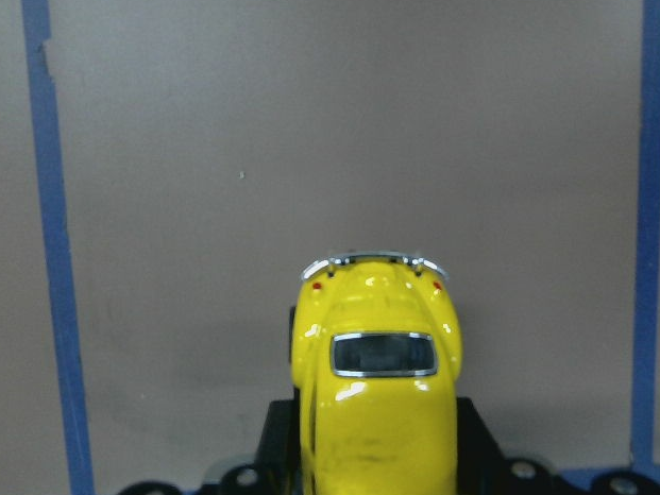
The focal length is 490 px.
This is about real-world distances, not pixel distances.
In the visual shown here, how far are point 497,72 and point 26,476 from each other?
0.255 meters

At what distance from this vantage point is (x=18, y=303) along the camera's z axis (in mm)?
199

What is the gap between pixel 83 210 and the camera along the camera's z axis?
0.196m

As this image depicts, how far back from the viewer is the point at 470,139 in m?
0.196

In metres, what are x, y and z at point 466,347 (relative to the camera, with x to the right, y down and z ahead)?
(0.056, 0.042, 0.205)

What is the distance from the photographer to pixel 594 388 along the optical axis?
0.683 feet

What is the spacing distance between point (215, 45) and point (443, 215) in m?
0.111

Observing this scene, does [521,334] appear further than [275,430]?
Yes

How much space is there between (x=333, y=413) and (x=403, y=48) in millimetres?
140

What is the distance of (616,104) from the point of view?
0.642 feet

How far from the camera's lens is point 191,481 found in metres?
0.209

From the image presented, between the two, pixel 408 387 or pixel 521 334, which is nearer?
pixel 408 387

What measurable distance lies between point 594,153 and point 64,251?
0.216 metres

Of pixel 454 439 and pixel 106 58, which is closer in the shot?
pixel 454 439

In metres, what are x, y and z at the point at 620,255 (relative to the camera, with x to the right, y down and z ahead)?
(0.119, 0.003, 0.202)

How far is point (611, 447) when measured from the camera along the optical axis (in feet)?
0.693

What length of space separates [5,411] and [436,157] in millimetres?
205

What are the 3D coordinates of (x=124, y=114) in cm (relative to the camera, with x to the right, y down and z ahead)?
(-8.0, -5.2, 19.3)

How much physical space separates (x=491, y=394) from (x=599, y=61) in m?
0.142

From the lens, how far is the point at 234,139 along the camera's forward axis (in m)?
0.194

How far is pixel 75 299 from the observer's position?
20.0 cm
